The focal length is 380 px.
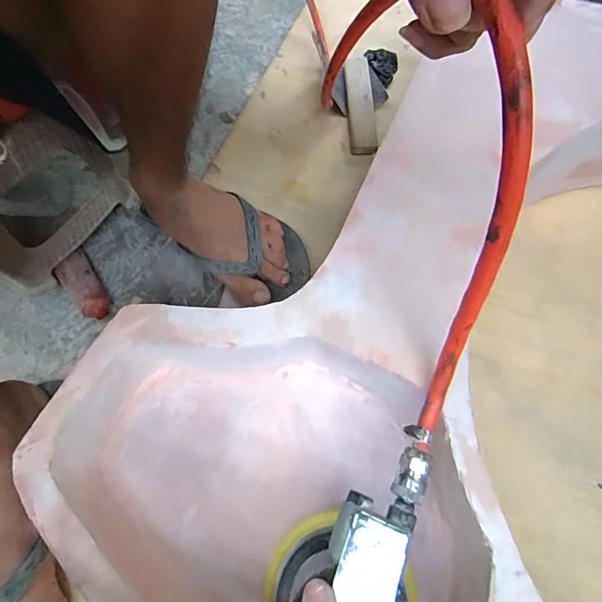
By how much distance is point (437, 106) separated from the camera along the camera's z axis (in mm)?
420

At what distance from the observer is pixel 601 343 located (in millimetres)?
448

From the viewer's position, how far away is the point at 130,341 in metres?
0.315

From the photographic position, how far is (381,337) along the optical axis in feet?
1.023

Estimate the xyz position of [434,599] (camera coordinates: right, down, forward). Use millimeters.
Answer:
(106, 236, 301)

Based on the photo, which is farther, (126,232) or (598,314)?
(126,232)

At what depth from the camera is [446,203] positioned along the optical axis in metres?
0.365

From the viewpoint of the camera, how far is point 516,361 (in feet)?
1.451

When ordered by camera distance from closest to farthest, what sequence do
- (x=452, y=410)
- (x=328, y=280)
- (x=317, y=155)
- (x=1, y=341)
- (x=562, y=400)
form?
1. (x=452, y=410)
2. (x=328, y=280)
3. (x=562, y=400)
4. (x=1, y=341)
5. (x=317, y=155)

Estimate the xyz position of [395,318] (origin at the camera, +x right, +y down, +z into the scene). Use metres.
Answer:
(0.080, 0.015, 0.321)

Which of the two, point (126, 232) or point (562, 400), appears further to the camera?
point (126, 232)

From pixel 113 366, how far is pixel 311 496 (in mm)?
205

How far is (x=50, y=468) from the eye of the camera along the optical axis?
0.277 m

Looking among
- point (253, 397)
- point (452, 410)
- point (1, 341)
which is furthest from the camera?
point (1, 341)

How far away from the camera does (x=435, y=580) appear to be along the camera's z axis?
0.307 m

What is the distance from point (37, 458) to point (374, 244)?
0.322 metres

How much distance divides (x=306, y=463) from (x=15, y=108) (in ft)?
1.382

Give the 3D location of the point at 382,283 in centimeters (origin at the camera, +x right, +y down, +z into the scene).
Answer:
(7.3, -1.6, 33.8)

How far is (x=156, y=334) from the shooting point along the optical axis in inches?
12.55

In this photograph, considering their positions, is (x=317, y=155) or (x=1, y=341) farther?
(x=317, y=155)

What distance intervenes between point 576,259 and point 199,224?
1.612 ft

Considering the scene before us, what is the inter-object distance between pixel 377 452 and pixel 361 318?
0.130 meters

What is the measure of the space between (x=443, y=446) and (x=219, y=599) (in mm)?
216
